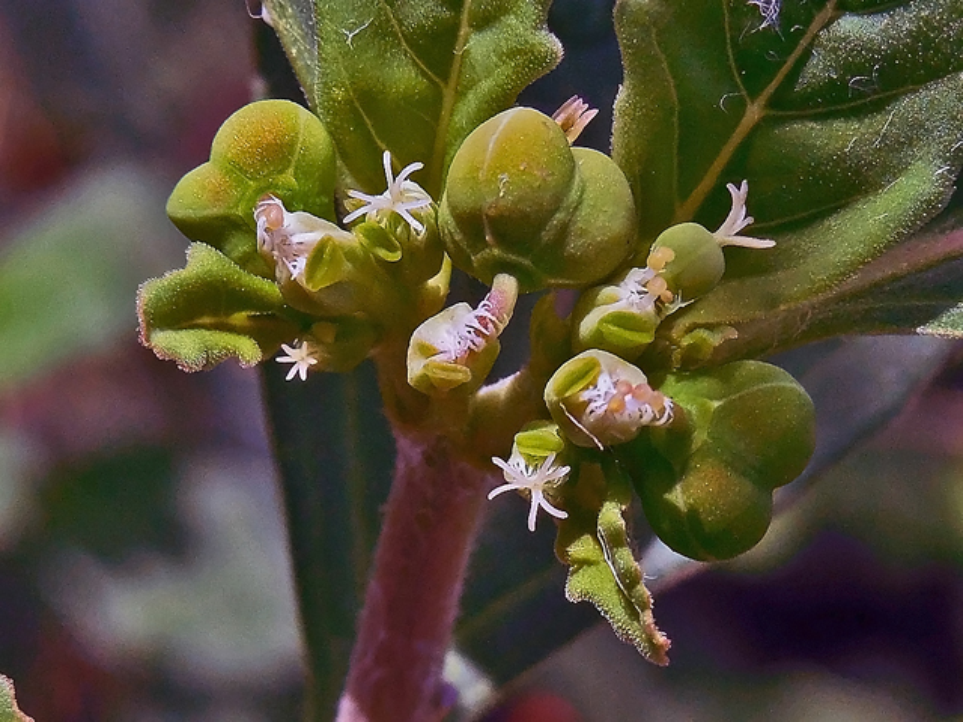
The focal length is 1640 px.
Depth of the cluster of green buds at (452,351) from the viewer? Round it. 3 cm.
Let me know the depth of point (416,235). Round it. 4 cm or so.
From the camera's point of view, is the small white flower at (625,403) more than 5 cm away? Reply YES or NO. NO.
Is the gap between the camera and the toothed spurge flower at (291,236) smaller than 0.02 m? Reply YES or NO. NO.
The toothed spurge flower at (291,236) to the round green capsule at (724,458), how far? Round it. My estimate is 1 cm.
